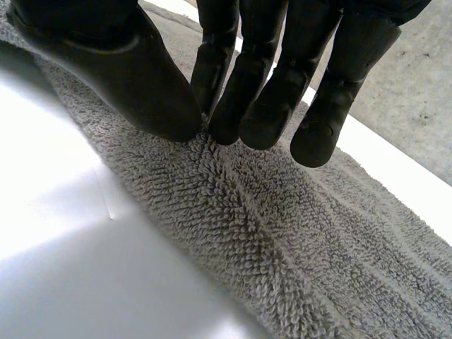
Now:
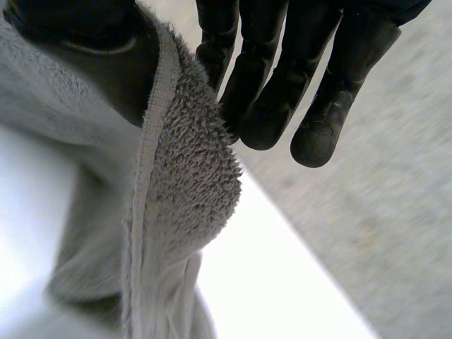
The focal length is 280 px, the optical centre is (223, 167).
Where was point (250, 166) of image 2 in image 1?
[363, 114]
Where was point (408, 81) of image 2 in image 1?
out of view
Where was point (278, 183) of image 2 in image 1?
[407, 126]
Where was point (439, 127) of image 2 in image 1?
out of view
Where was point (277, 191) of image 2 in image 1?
[408, 135]
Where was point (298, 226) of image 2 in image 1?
[448, 173]
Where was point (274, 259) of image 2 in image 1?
[446, 206]
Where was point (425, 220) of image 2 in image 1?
out of view
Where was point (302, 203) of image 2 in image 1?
[449, 141]
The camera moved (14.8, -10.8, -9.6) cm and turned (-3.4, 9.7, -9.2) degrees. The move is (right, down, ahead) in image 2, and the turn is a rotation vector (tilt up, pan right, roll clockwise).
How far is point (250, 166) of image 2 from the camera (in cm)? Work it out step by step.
Same point in image 1: (363, 114)
Lens distortion: small
With the camera's turn undone = (363, 114) rotated by (3.4, -9.7, 9.2) degrees = (317, 119)
Disparity in x = 317 - 250 = 67 px
Pixels from centre = 317 - 223 = 94 px
Depth = (focal length × move right - pixels from centre × move ahead) / disparity = (280 × 14.8 - 94 × (-9.6)) / 67 = (4144 - (-902.4)) / 67 = 5046.4 / 67 = 75.3 cm
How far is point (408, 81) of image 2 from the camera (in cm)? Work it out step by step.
Same point in image 1: out of view, so can't triangulate
Estimated depth ≈ 55.1 cm
